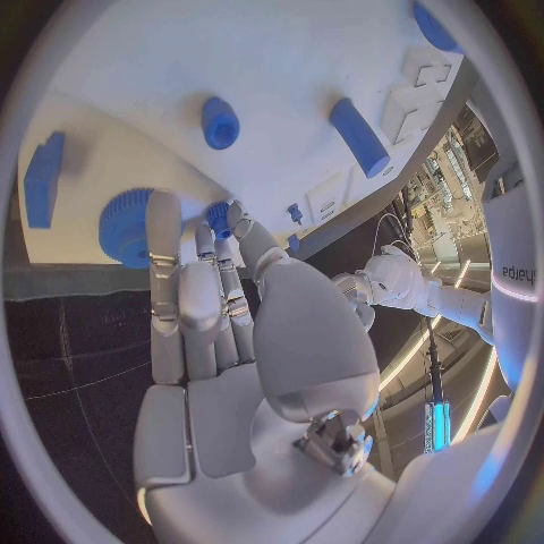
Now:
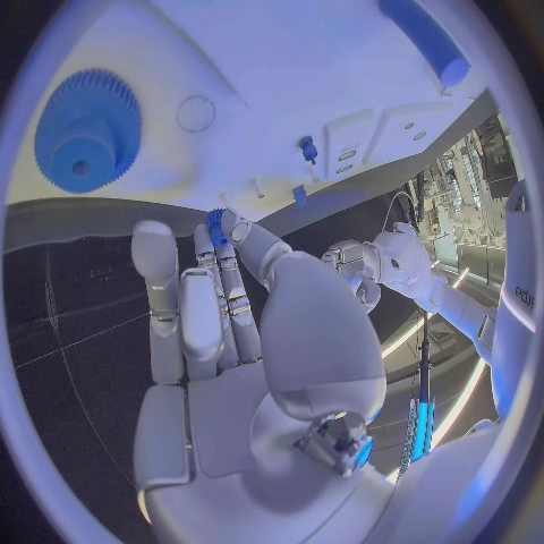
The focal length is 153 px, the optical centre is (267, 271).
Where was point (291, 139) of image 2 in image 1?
[281, 208]
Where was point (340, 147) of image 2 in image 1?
[320, 204]
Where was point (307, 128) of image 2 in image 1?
[292, 199]
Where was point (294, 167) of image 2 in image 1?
[285, 225]
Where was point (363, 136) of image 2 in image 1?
[337, 191]
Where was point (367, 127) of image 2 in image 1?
[339, 184]
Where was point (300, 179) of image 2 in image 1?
[292, 230]
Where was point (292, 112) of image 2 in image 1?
[280, 194]
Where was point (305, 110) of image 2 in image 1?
[289, 190]
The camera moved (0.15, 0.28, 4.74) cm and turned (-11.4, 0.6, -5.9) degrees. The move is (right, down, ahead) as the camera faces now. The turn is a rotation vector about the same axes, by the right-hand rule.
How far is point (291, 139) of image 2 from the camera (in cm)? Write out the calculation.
Match in image 1: (281, 208)
Lens distortion: too large to triangulate
Estimated depth ≈ 12.2 cm
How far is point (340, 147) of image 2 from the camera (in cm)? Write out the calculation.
Match in image 1: (320, 204)
Lens distortion: too large to triangulate
Estimated depth ≈ 13.8 cm
